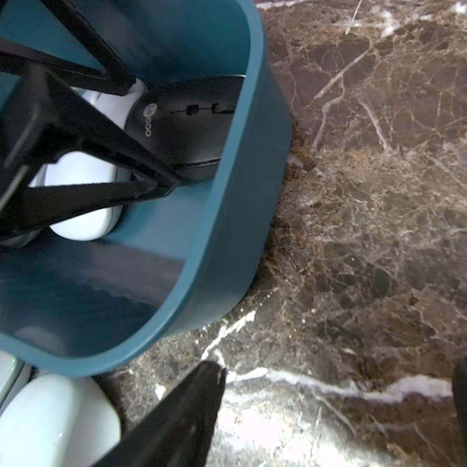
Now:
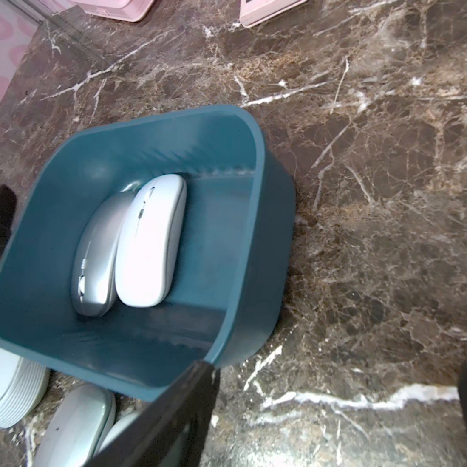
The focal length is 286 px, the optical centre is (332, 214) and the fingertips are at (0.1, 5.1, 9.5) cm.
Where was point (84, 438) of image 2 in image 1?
out of view
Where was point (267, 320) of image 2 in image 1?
[241, 279]
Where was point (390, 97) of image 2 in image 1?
[425, 24]
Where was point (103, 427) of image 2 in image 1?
[10, 388]
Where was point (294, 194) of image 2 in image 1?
[290, 127]
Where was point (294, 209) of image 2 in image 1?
[288, 147]
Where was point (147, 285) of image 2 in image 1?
[87, 215]
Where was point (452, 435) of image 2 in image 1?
[459, 440]
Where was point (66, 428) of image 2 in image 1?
out of view
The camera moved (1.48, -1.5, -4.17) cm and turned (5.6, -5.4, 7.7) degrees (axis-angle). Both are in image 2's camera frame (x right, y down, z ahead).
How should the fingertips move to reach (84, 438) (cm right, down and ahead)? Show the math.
Same point in image 1: out of view, so can't triangulate
Depth ≈ 21.2 cm
Right of the camera ≈ -18.5 cm
Down from the camera ≈ 15.5 cm
Offset = (right, down, depth) - fingertips = (-18.5, 15.5, 21.2) - (0.1, 5.1, 9.5) = (-18.6, 10.4, 11.7) cm
Between the fingers? no
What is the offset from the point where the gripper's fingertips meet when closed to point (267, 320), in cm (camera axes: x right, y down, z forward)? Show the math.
Same point in image 1: (241, 279)
Lens distortion: small, but non-square pixels can throw off triangulation
Depth ≈ 17.9 cm
Right of the camera ≈ -4.1 cm
Down from the camera ≈ 6.1 cm
Offset = (right, down, depth) - fingertips = (-4.1, 6.1, 17.9) - (0.1, 5.1, 9.5) = (-4.2, 1.0, 8.4) cm
Between the fingers? no
